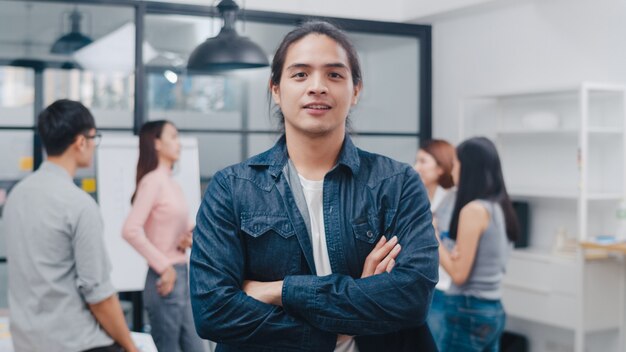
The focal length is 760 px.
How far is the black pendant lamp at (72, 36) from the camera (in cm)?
468.8
